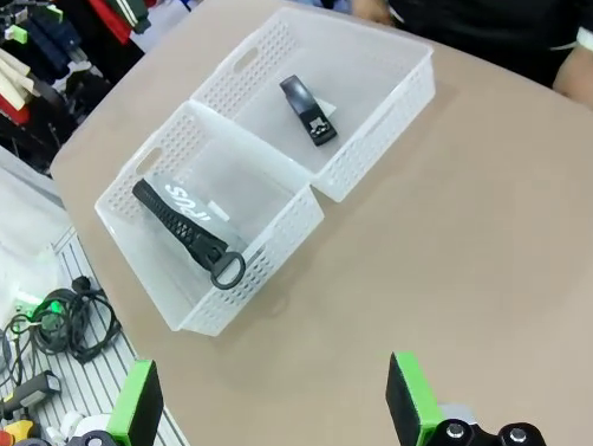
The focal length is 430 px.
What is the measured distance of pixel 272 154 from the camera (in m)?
0.494

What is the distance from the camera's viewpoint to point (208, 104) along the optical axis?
0.625 meters

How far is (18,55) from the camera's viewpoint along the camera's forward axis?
5.116 feet

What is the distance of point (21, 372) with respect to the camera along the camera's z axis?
0.773 m

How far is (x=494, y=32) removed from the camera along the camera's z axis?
540 millimetres

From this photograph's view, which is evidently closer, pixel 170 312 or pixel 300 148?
pixel 170 312

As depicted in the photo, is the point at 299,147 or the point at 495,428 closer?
the point at 495,428

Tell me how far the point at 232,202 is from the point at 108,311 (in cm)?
40.5

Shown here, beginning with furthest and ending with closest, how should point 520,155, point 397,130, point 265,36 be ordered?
1. point 265,36
2. point 397,130
3. point 520,155

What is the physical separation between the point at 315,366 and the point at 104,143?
65.0 cm

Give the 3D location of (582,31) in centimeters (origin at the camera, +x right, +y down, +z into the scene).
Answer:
(38.1, -25.6, 43.9)

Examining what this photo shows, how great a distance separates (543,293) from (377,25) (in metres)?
0.489

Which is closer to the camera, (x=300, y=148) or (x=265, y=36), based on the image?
(x=300, y=148)

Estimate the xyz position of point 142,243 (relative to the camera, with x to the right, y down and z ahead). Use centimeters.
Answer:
(-22.0, 2.8, 58.9)

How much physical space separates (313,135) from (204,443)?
394 mm

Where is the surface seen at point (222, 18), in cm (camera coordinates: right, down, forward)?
(-15.3, -44.4, 85.1)

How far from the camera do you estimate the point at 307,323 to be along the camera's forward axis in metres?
0.447

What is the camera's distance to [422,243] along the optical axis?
0.434 meters

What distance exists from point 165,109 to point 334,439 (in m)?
0.640

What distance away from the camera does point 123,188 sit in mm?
608

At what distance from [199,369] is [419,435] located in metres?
0.421

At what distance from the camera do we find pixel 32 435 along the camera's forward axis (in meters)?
0.680

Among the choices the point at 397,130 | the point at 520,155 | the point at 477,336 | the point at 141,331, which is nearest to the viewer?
the point at 477,336
